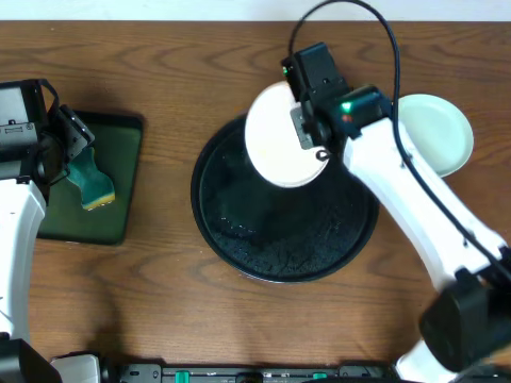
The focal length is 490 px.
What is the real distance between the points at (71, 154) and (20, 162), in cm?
18.5
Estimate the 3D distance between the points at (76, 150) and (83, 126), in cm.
4.0
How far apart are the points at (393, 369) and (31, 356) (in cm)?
50.7
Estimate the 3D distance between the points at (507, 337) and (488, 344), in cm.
2.1
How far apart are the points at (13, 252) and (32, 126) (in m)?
0.176
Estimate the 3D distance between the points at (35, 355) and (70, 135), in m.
0.358
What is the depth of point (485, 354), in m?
0.460
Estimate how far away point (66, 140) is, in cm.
70.3
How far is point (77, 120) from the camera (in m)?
0.718
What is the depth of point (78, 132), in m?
0.702
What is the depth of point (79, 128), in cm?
72.1
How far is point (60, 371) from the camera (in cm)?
55.8
